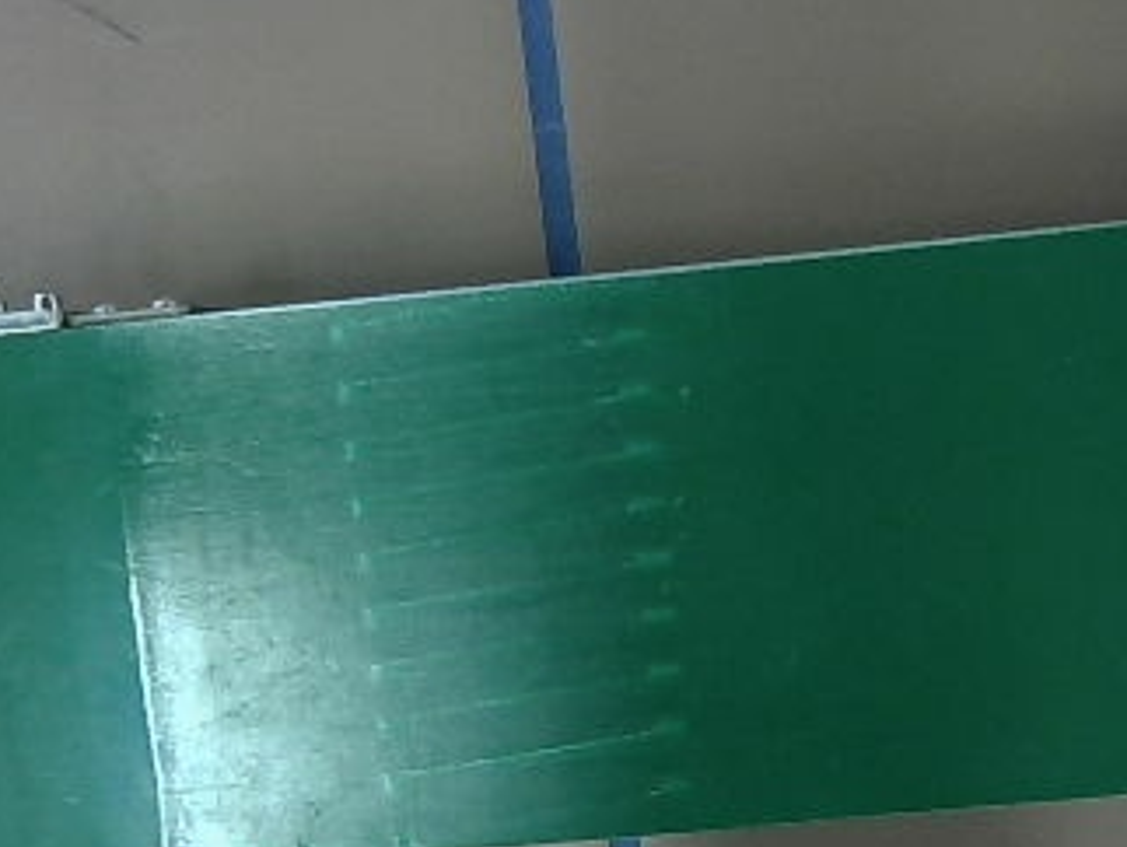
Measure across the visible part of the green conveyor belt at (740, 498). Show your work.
Real size ≈ 14.9 cm
Opposite edges: (719, 268), (771, 819)
Apparent size = sqrt((771 - 719)^2 + (819 - 268)^2) = 553 px
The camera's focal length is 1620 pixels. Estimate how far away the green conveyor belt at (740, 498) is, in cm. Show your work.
Distance from the camera = focal length * real size / apparent size = 1620 * 14.9 / 553 = 43.6 cm
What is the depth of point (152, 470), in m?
0.434
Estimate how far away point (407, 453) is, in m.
0.433
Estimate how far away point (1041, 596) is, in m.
0.432
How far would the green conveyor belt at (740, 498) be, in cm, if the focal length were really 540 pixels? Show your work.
Distance from the camera = focal length * real size / apparent size = 540 * 14.9 / 553 = 14.5 cm
